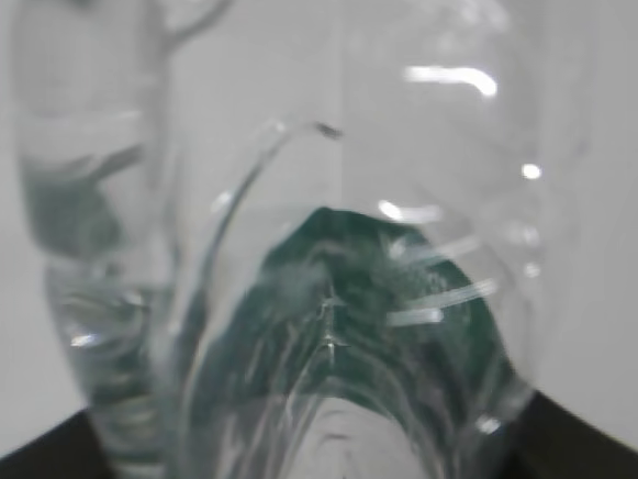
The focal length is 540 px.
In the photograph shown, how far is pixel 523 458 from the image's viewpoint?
6.7 cm

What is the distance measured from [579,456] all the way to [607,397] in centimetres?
26.2

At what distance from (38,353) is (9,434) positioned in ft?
0.140

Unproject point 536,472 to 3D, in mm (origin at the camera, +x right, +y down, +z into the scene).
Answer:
(25, 27, 63)

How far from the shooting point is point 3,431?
0.285 meters

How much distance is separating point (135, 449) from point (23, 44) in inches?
9.80

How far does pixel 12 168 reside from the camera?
0.857ft

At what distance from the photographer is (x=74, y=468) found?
2.56 inches

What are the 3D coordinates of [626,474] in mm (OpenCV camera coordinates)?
(35, 27, 63)

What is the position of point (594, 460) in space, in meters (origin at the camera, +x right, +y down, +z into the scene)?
(0.033, 0.026, 0.066)

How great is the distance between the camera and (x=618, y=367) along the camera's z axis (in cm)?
29.2

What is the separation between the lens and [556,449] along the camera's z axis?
0.226ft

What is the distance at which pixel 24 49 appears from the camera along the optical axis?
10.07 inches

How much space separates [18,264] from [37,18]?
122 mm

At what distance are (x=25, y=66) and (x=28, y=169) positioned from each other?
0.162ft

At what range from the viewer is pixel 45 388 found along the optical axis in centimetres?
31.4

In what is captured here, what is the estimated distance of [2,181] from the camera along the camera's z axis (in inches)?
10.26
